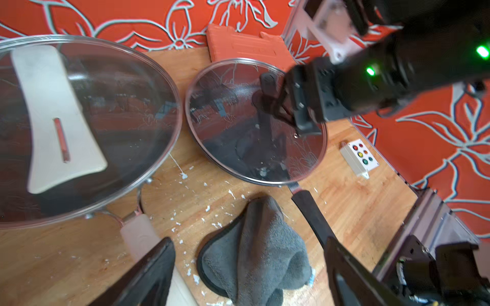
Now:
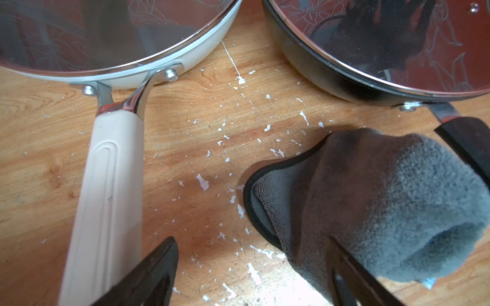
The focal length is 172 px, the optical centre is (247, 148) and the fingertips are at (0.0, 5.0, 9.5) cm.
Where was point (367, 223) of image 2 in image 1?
[261, 265]
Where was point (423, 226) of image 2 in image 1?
[281, 260]
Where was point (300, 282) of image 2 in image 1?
out of view
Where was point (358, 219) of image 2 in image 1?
[258, 264]
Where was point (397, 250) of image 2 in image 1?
[276, 275]
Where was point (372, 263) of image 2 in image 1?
[266, 286]
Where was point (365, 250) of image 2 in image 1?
[262, 280]
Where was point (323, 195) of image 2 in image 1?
[246, 251]
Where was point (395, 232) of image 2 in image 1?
[272, 266]
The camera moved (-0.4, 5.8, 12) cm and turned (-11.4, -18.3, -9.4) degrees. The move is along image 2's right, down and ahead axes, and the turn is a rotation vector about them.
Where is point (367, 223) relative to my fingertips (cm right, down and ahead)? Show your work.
In image 1: (261, 265)
Lens distortion: small
With the camera's turn undone = (261, 265) rotated by (11.4, 18.3, 9.4) degrees = (298, 230)
Disparity in x = 298 - 367 = -69 px
Pixels from centre = 298 - 247 = 51 px
Depth = (focal length × move right - pixels from centre × move ahead) / disparity = (172 × (-0.4) - 51 × 12) / (-69) = (-68.8 - 612) / (-69) = -680.8 / (-69) = 9.9 cm
Right of the camera ≈ 6.9 cm
Down from the camera ≈ 4.1 cm
From the fingertips = (right, down, depth) - fingertips = (6.9, 4.1, 9.9) - (0.0, 5.0, 9.5) = (6.9, -0.9, 0.4) cm
Would the fingertips close on that exact spot? no
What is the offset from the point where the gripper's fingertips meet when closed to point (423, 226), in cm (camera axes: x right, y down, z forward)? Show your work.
In image 1: (281, 260)
Lens distortion: small
With the camera's turn undone = (281, 260) rotated by (11.4, 18.3, 9.4) degrees = (320, 233)
Disparity in x = 320 - 423 = -103 px
Pixels from centre = 320 - 247 = 73 px
Depth = (focal length × move right - pixels from centre × move ahead) / disparity = (172 × (-0.4) - 73 × 12) / (-103) = (-68.8 - 876) / (-103) = -944.8 / (-103) = 9.2 cm
Right of the camera ≈ 9.4 cm
Down from the camera ≈ 4.0 cm
From the fingertips = (right, down, depth) - fingertips = (9.4, 4.0, 9.2) - (0.0, 5.0, 9.5) = (9.4, -1.0, -0.3) cm
Would the fingertips close on that exact spot? no
